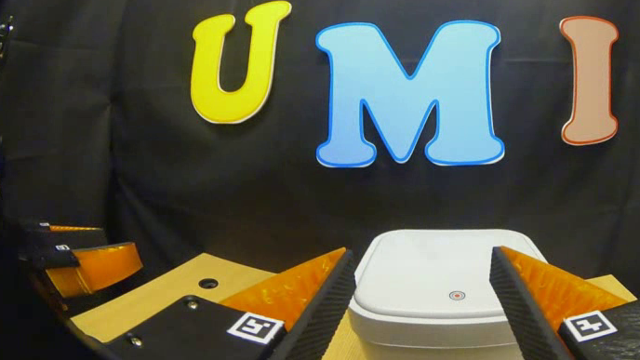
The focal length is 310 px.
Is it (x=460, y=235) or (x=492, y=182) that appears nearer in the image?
(x=460, y=235)

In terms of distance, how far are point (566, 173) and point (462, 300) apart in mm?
404

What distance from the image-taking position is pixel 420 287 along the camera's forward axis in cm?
26.5

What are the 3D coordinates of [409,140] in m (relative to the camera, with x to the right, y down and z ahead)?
(0.151, -0.076, 0.481)

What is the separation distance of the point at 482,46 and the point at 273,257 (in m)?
0.699

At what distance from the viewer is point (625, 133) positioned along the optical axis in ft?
1.118

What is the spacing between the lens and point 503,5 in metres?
0.366

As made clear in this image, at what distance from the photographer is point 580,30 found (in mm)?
317

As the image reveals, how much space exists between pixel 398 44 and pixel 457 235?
372mm

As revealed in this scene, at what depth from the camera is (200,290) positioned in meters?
0.662

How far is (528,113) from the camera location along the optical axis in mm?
406

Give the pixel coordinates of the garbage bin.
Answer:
[438, 333]

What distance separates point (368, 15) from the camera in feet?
1.519

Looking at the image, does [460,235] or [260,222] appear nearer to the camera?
[460,235]

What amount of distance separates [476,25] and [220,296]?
85.2 cm

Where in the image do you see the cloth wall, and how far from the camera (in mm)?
(420, 193), 520 mm

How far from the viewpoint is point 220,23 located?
0.594 m

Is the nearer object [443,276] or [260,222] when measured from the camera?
[443,276]

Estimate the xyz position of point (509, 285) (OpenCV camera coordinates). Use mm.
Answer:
(76, 57, 104)
